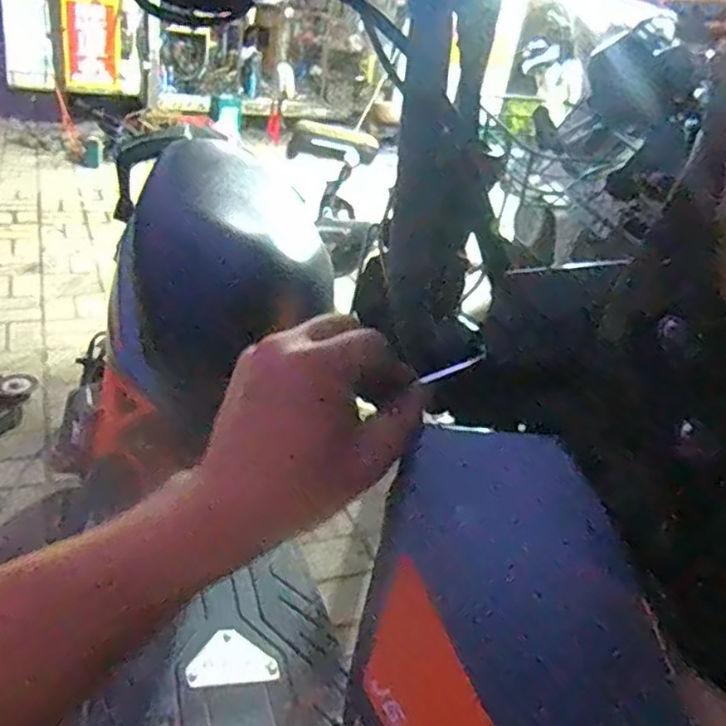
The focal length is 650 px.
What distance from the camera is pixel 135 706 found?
0.632 m

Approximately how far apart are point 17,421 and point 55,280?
892mm

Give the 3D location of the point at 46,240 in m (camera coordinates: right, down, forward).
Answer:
(-1.263, -0.490, 2.445)

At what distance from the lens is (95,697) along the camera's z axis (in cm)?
61.7

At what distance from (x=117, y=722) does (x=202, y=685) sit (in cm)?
9.5

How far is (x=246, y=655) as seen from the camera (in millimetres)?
731

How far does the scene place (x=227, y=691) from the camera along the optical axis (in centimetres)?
68.9

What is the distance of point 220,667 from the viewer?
706mm

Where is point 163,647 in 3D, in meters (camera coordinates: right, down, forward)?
(-0.213, 0.303, 0.689)

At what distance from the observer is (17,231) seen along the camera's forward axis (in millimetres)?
2434

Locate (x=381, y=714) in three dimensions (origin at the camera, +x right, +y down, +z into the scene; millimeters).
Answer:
(6, 142, 273)

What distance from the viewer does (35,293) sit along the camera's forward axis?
2044 mm

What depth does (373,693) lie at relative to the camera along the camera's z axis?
0.274 meters

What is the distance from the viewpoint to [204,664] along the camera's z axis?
699 millimetres
